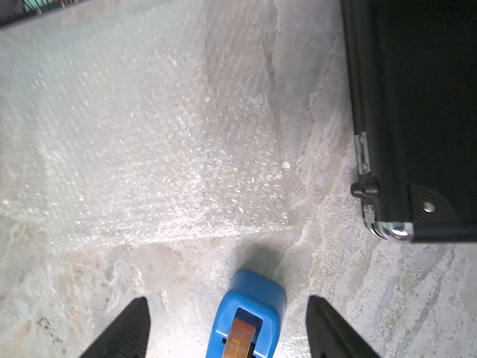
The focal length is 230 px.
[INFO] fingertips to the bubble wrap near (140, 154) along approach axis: 20.3cm
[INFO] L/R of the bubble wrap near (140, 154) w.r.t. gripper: Left
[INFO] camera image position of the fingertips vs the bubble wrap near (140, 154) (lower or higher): Lower
